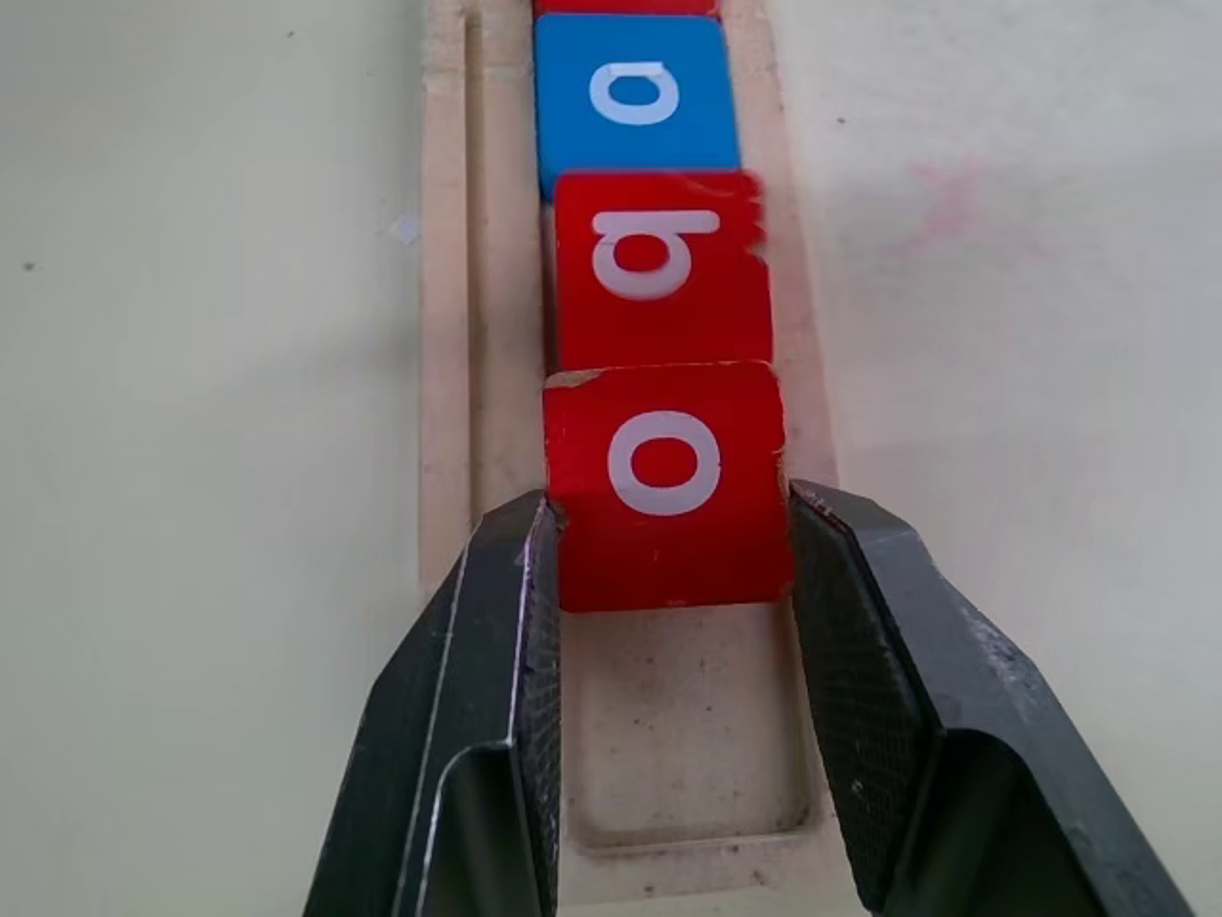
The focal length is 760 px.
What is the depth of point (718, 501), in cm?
9.5
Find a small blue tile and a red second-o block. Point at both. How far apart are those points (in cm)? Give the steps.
Small blue tile: pixel (690, 132), depth ~ 11.6 cm
Red second-o block: pixel (663, 453), depth ~ 9.6 cm
Difference across the image ~ 5.0 cm
Depth difference = 11.6 - 9.6 = 2.0 cm
Straight-line distance = sqrt(difference across the image**2 + depth difference**2) = sqrt(5.0**2 + 2.0**2) = 5.4 cm
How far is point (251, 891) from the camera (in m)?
0.09
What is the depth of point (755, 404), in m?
0.10
